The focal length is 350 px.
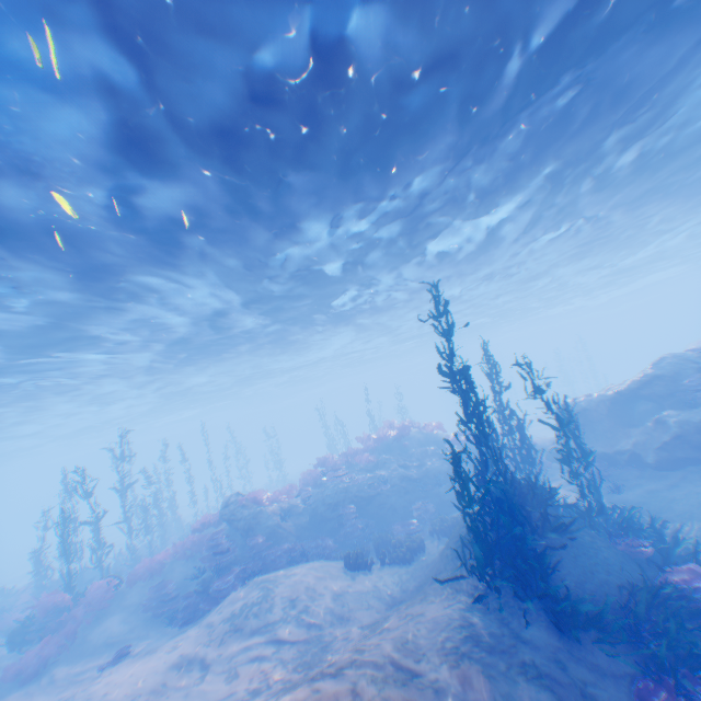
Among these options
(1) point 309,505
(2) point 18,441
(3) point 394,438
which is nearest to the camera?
(1) point 309,505

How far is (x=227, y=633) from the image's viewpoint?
31.7 ft

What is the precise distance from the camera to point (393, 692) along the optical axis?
15.4 ft

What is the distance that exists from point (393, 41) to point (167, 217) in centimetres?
733

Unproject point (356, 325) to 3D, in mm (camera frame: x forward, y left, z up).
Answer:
(29141, -501, 2049)

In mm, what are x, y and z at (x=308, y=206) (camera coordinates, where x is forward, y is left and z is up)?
(11438, 1376, 4700)

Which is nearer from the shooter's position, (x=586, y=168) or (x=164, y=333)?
(x=586, y=168)

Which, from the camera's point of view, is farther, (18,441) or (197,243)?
(18,441)

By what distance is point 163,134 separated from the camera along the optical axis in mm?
7566

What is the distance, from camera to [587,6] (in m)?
7.27

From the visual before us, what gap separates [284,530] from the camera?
1571cm

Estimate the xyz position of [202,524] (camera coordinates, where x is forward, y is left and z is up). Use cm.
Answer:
(1778, 753, -881)

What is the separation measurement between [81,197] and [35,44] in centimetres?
395

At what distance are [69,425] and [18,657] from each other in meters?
32.3

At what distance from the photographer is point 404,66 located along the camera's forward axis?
24.6 feet

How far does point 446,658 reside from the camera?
5438mm

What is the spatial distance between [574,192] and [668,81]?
18.0 ft

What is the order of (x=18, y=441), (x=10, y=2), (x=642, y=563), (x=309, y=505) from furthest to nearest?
(x=18, y=441) > (x=309, y=505) > (x=642, y=563) > (x=10, y=2)

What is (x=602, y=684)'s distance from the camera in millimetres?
5648

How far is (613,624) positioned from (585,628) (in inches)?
23.0

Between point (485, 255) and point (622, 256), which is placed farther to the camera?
point (622, 256)

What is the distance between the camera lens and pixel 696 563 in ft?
26.5

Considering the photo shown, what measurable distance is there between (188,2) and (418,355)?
2384 inches
